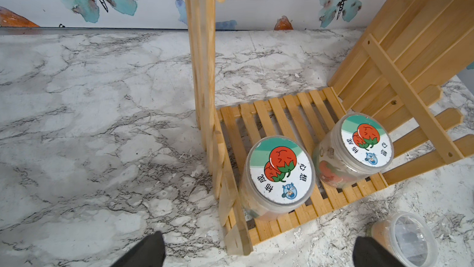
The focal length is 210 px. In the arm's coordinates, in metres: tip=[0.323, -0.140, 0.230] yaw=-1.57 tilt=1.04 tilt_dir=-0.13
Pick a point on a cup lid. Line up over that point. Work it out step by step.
Cup lid: at (280, 164)
Going straight down, the gripper lands at: (224, 259)
Gap right in the picture ≈ 0.049 m
Gap up in the picture ≈ 0.086 m
Picture right, in the arm's axes = (cos(yaw), sin(yaw)) = (cos(-1.57), sin(-1.57)) = (0.001, -1.000)
Picture up, in the arm's axes = (-sin(yaw), cos(yaw)) = (1.000, 0.001)
Move = gap right × picture right + gap up × picture up = 0.049 × (0.001, -1.000) + 0.086 × (1.000, 0.001) = (0.086, -0.049) m
Target = tip + move = (0.323, -0.140) + (0.086, -0.049) = (0.409, -0.189) m
Distance to move = √(0.086² + (-0.049)²) = 0.099 m
Lined up before the move (within 0.02 m)? 0.099 ≥ 0.02, so no
